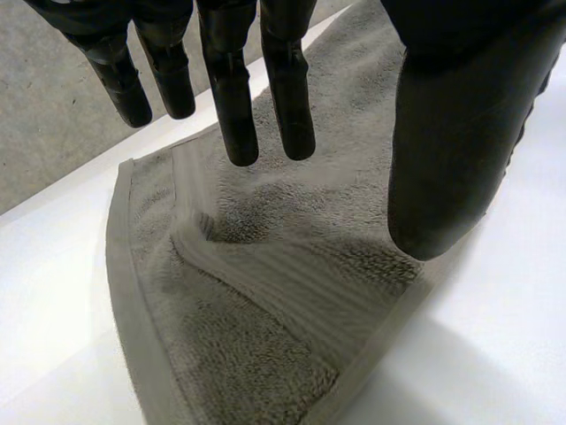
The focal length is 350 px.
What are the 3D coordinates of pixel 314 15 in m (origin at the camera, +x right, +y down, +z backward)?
(0.072, -0.471, -0.812)

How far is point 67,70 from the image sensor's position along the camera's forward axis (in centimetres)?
60.0

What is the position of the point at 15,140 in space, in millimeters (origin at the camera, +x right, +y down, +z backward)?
(-462, -129, -592)

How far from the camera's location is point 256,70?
699mm

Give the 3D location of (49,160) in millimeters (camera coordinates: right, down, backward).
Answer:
(-428, -100, -627)

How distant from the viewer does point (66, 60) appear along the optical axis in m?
0.596

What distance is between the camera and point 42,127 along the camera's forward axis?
60.6cm

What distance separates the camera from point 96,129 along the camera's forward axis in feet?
2.138

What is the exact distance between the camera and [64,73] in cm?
59.9

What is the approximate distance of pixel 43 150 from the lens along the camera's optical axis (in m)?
0.618

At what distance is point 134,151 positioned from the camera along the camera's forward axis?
0.593 metres

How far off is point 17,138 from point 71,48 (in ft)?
0.595

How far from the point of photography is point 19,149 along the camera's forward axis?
59.9 cm
